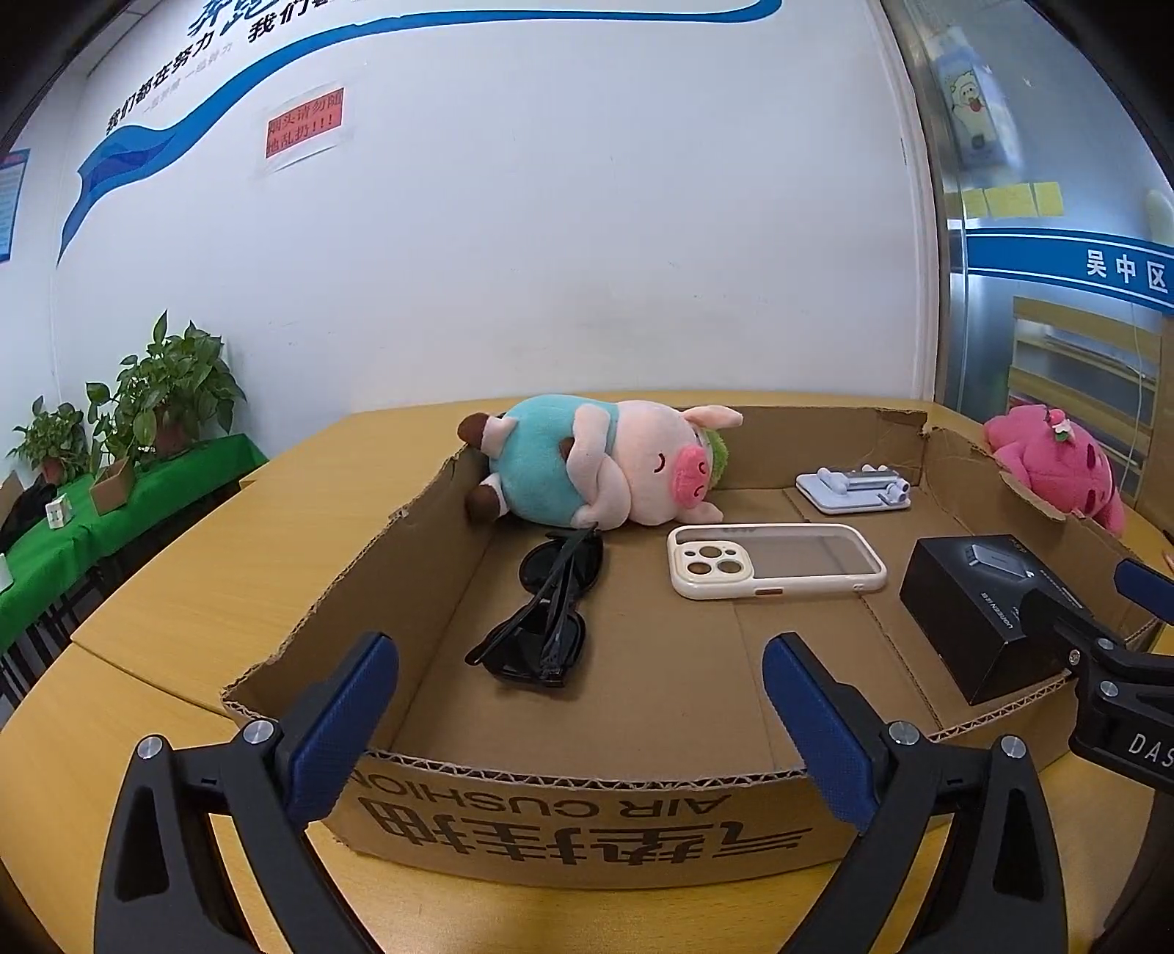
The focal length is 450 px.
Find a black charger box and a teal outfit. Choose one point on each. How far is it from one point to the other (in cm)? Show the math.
Black charger box: at (963, 588), depth ≈ 17.1 cm
Teal outfit: at (540, 492), depth ≈ 31.1 cm
Gap in the image plane ≈ 23.6 cm
Depth gap = 31.1 - 17.1 = 14.0 cm
Straight-line distance = √(gap in the image plane² + depth gap²) = √(23.6² + 14.0²) = 27.4 cm
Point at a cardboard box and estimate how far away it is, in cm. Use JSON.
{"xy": [637, 743], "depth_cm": 17.4}
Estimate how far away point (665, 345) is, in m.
0.842
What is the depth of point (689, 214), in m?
0.723
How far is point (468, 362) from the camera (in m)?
0.865
